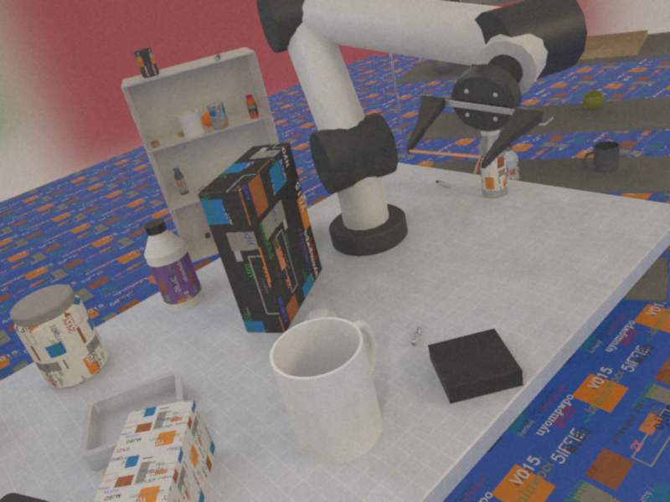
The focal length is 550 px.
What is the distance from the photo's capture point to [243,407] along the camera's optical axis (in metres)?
0.631

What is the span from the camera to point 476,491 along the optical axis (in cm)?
128.6

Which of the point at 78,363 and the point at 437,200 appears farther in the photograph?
the point at 437,200

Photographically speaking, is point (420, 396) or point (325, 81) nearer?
point (420, 396)

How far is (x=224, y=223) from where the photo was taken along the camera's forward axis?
0.672m

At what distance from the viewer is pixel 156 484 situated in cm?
46.3

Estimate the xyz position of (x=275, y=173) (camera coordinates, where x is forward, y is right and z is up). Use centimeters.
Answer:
(72.7, -7.8, 10.3)

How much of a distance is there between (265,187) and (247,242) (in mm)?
76

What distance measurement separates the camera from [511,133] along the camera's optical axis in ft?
1.894

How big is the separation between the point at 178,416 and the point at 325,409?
146 millimetres

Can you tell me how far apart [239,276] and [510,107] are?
38.6 centimetres

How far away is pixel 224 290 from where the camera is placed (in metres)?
0.875

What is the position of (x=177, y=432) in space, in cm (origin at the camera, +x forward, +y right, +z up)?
(51.2, -14.7, -16.9)

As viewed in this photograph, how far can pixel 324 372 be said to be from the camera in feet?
1.936

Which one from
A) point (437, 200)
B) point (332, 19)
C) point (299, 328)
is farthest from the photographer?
point (437, 200)

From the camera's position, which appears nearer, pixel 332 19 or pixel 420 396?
pixel 420 396

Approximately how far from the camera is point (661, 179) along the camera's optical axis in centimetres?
160.7

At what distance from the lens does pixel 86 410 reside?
2.120 ft

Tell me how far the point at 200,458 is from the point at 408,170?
78.1 centimetres

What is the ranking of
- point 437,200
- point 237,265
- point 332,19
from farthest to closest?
point 437,200, point 332,19, point 237,265

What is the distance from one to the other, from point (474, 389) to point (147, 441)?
1.059ft

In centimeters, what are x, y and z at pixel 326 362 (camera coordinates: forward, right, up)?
(58.4, -0.9, -11.9)

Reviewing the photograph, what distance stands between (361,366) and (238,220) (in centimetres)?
25.5
